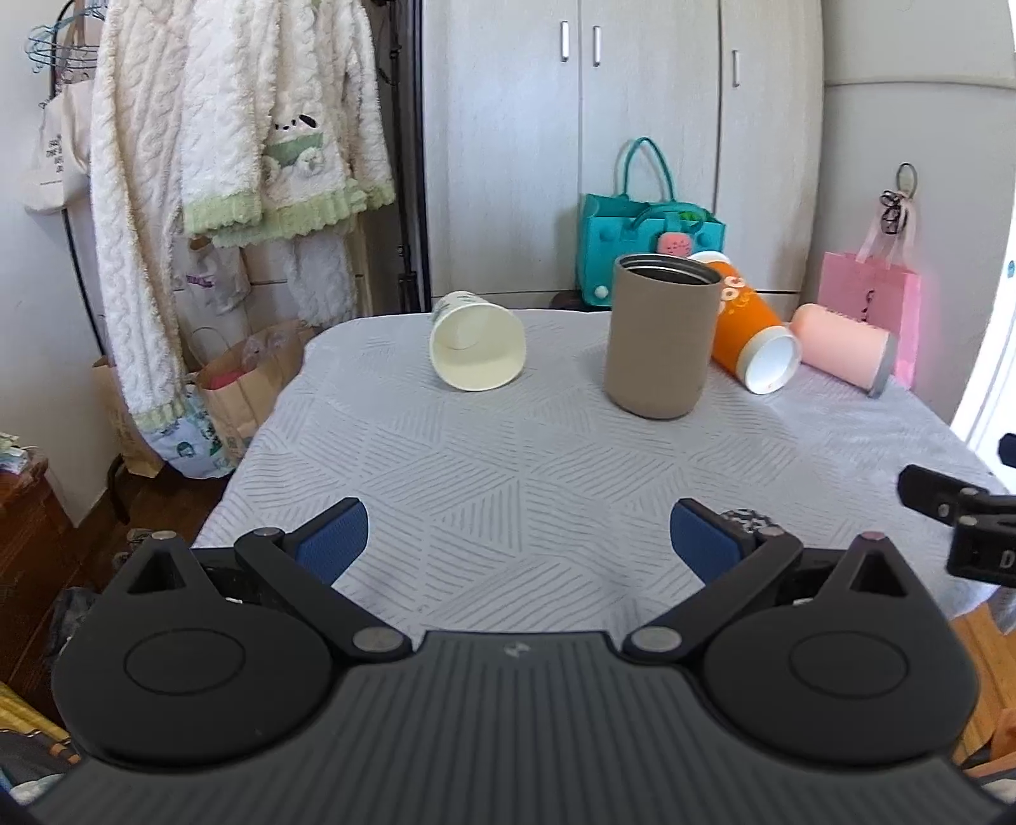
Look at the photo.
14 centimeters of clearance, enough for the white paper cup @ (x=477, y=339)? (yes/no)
yes
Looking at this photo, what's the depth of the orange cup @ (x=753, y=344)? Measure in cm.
34.0 centimeters
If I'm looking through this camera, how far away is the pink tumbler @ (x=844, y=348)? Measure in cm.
36.3 centimeters
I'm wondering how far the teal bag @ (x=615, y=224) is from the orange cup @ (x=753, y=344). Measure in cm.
58.8 centimeters
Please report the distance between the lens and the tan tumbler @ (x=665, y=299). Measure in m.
0.281 meters
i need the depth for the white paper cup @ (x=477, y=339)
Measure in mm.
353 millimeters
